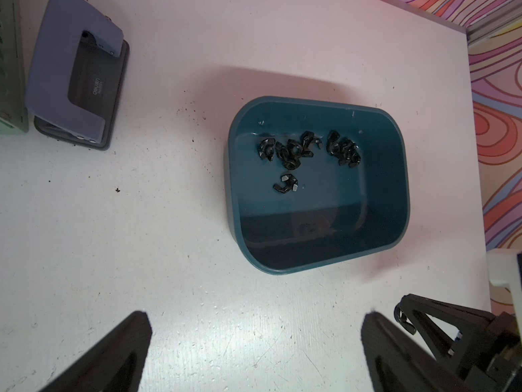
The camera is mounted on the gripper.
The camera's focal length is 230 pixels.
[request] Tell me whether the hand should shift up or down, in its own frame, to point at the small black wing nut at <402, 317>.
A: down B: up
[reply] A
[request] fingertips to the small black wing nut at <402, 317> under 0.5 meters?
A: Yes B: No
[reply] A
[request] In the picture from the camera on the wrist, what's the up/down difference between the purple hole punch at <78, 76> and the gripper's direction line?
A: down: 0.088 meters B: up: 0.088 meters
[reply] B
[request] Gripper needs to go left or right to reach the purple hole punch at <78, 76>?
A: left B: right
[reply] A
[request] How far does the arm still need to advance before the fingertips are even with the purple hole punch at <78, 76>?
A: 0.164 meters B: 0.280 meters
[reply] A
